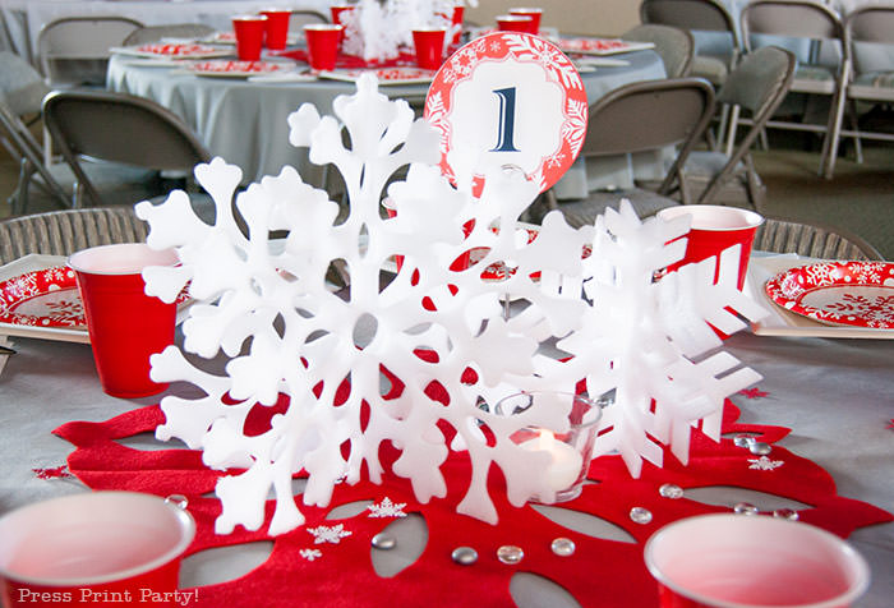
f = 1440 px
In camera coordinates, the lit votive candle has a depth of 98 cm.
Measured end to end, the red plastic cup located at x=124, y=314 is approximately 12 cm.
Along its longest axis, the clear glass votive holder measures 8 cm.
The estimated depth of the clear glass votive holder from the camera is 98 cm.
